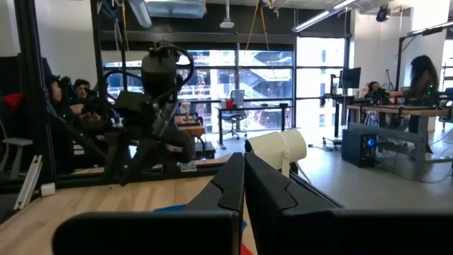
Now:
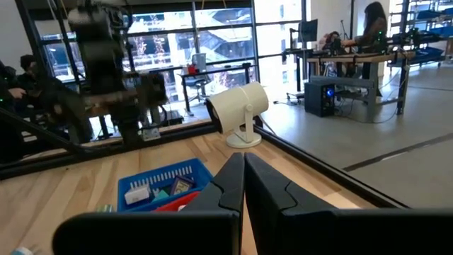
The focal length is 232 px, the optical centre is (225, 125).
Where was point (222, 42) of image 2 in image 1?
[261, 81]
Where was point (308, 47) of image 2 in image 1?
[349, 93]
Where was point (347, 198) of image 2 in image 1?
out of view
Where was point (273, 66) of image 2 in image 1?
[310, 109]
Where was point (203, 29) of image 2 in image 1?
[245, 67]
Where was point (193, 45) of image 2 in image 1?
[233, 81]
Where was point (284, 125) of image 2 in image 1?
[317, 171]
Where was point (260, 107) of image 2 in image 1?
[297, 154]
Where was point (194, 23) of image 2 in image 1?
[237, 61]
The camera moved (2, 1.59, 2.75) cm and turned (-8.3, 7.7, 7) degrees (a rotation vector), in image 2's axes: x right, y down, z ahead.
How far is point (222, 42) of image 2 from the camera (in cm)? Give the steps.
Match in image 1: (261, 81)
Lens distortion: small
With the camera's turn undone = (261, 81) rotated by (8.3, -7.7, -7) degrees = (222, 43)
Disparity in y = 43 − 42 = 1 px, too small to triangulate
Estimated depth ≈ 438.2 cm
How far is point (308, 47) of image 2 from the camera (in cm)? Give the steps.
Match in image 1: (349, 93)
Lens distortion: small
With the camera's turn undone = (349, 93) rotated by (8.3, -7.7, -7) degrees = (308, 48)
Disparity in y = 48 − 47 = 1 px, too small to triangulate
Estimated depth ≈ 371.9 cm
